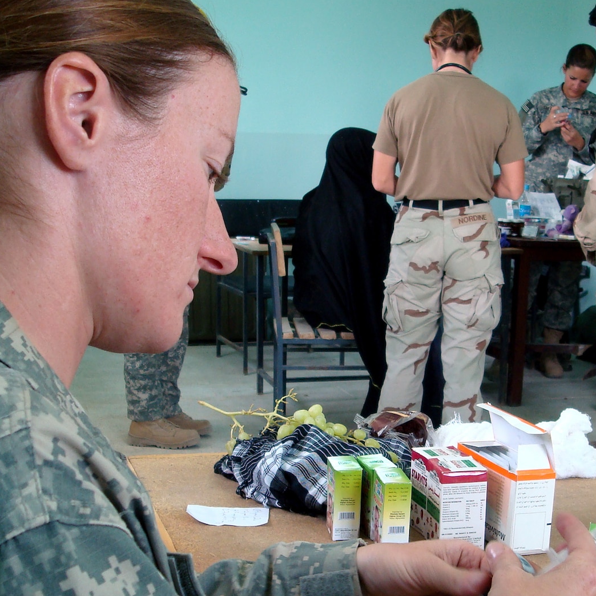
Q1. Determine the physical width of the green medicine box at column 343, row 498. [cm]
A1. Somewhere near 4.5cm.

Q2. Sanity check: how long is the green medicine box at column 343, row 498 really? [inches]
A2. 4.8in.

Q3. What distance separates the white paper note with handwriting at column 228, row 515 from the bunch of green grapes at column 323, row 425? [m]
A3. About 0.338m.

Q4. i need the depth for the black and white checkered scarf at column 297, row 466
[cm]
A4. Maybe 195.0cm.

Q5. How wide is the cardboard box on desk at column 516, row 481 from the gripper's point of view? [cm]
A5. It's about 9.5cm across.

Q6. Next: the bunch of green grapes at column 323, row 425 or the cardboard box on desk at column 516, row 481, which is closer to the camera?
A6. I'd say the cardboard box on desk.

